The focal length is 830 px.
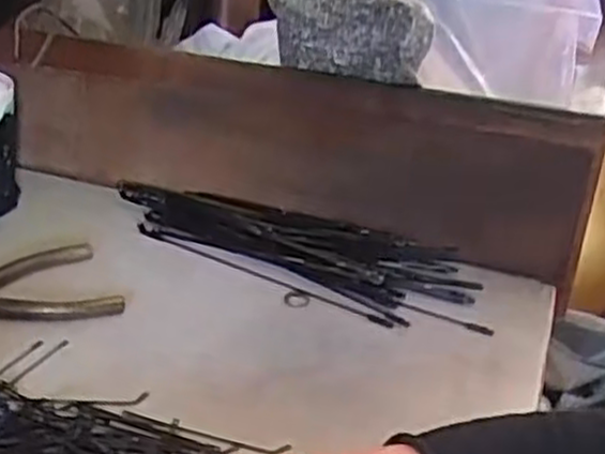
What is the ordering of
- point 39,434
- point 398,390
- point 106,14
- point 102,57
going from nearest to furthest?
point 39,434 < point 398,390 < point 102,57 < point 106,14

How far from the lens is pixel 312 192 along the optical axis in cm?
62.4

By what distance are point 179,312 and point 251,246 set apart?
0.089m

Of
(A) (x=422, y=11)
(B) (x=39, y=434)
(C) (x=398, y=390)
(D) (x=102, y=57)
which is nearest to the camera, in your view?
(B) (x=39, y=434)

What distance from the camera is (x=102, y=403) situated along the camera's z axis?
0.419 meters

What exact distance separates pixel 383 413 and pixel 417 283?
5.15 inches

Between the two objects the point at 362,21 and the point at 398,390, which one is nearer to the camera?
the point at 398,390

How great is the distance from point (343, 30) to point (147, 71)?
15.5cm

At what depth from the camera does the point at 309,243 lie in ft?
1.867

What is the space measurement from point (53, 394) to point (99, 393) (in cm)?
2.4

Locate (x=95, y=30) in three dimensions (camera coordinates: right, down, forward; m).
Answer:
(-0.207, -0.197, 0.822)

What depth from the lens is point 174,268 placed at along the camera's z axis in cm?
55.7

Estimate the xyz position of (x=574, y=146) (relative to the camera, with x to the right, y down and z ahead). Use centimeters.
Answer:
(17.8, -5.3, 57.0)

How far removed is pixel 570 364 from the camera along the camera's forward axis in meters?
0.784

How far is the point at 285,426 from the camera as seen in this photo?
0.419 meters

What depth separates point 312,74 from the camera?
1.973 feet

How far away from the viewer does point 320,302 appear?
1.746 ft

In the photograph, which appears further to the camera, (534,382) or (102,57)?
(102,57)

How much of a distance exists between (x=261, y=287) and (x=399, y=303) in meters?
0.089

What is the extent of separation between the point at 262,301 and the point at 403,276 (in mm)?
94

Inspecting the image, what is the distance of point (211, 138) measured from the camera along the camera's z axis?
2.092ft

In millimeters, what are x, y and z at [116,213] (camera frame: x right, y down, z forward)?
(-140, -10, 616)

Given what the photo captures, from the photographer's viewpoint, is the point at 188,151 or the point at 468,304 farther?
the point at 188,151
